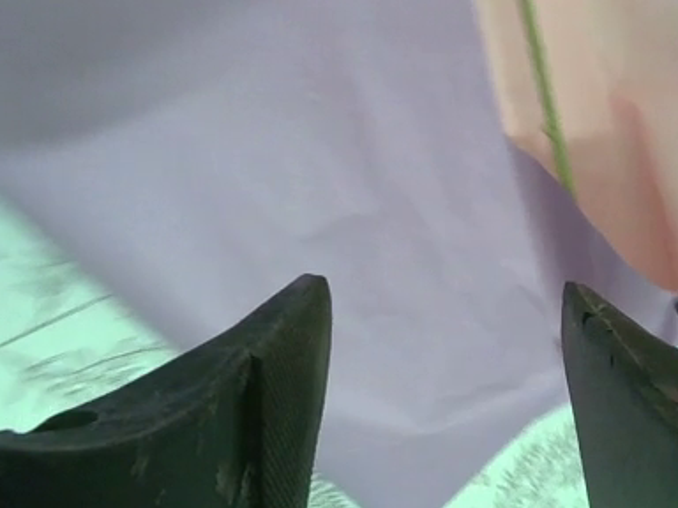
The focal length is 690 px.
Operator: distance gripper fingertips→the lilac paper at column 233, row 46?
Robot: around 127 millimetres
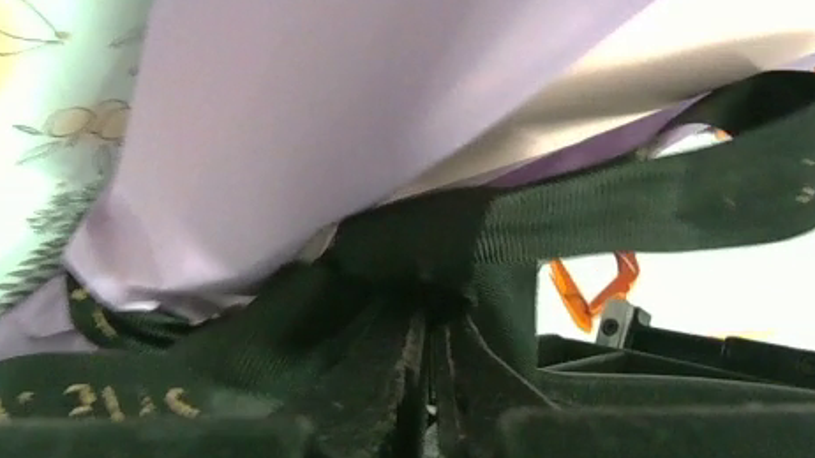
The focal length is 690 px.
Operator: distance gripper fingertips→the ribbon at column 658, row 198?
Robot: around 57 millimetres
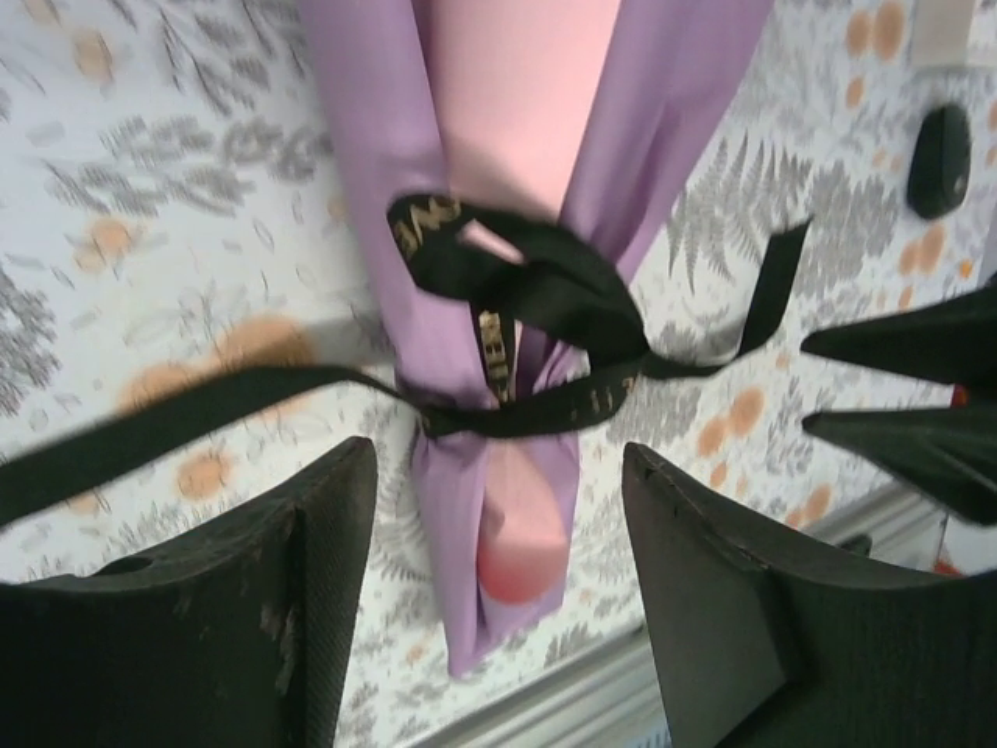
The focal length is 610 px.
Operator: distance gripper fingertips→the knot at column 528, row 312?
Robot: around 131 millimetres
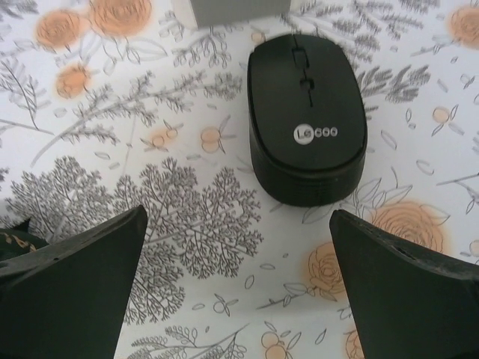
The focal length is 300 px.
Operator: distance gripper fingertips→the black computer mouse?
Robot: around 58 millimetres
